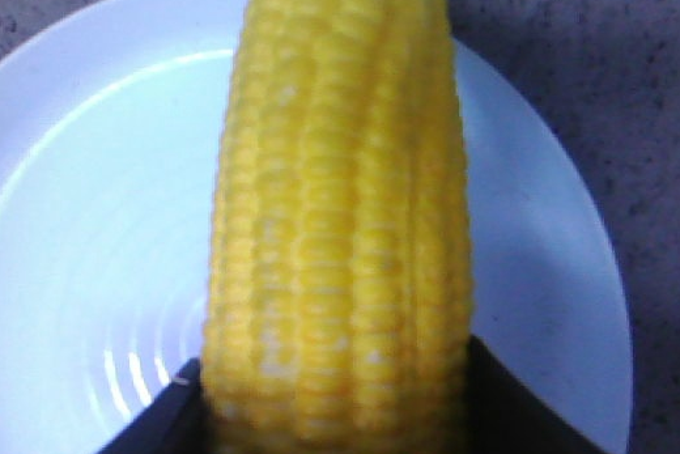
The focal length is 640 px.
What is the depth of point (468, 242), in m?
0.105
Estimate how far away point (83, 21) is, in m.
0.162
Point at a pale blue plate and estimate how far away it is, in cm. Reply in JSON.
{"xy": [59, 228], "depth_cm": 17.8}
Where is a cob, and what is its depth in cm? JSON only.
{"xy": [340, 255], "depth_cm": 9.1}
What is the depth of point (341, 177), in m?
0.093
